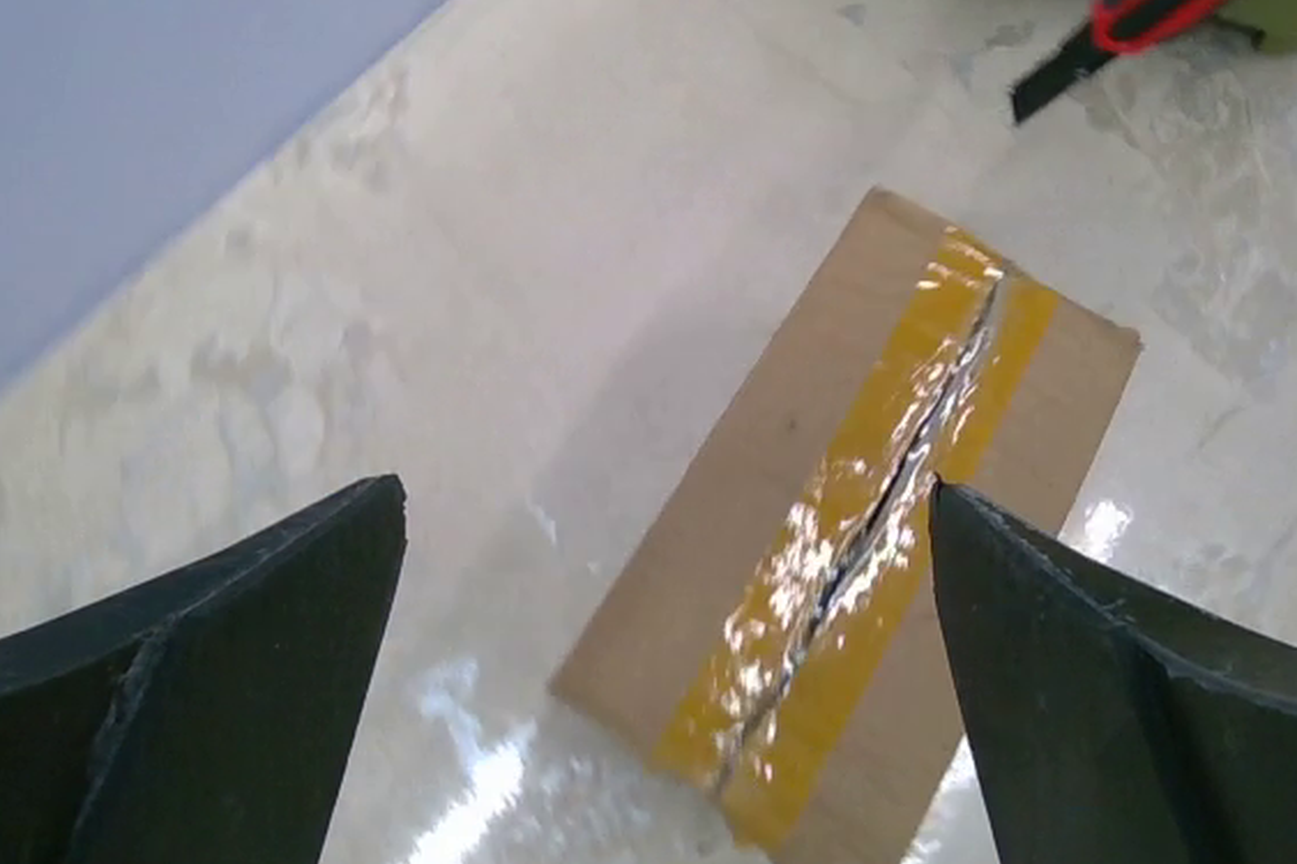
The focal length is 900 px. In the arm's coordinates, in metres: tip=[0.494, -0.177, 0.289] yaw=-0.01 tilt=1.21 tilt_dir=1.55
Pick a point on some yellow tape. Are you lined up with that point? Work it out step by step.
Yellow tape: at (761, 782)
Spot straight below the gripper: (668, 590)
Error right in the image: about 0.028 m
Error up in the image: about -0.053 m
Image right, in the arm's axes = (cos(yaw), sin(yaw)) = (cos(-0.01), sin(-0.01)) = (1.000, -0.010)
Image up, in the arm's axes = (-sin(yaw), cos(yaw)) = (0.010, 1.000)
Move = error right * image right + error up * image up = 0.028 * (1.000, -0.010) + (-0.053) * (0.010, 1.000) = (0.027, -0.053) m
Target = tip + move = (0.494, -0.177) + (0.027, -0.053) = (0.521, -0.230) m
Length of the move = sqrt(0.027^2 + (-0.053)^2) = 0.059 m
Lined up (within 0.02 m)? 0.059 >= 0.02, so no
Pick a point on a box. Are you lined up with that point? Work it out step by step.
Box: at (761, 650)
Spot straight below the gripper: (668, 590)
Error right in the image: about 0.027 m
Error up in the image: about -0.017 m
Image right, in the arm's axes = (cos(yaw), sin(yaw)) = (cos(-0.01), sin(-0.01)) = (1.000, -0.010)
Image up, in the arm's axes = (-sin(yaw), cos(yaw)) = (0.010, 1.000)
Move = error right * image right + error up * image up = 0.027 * (1.000, -0.010) + (-0.017) * (0.010, 1.000) = (0.027, -0.017) m
Target = tip + move = (0.494, -0.177) + (0.027, -0.017) = (0.521, -0.194) m
Length of the move = sqrt(0.027^2 + (-0.017)^2) = 0.032 m
Lined up (within 0.02 m)? 0.032 >= 0.02, so no
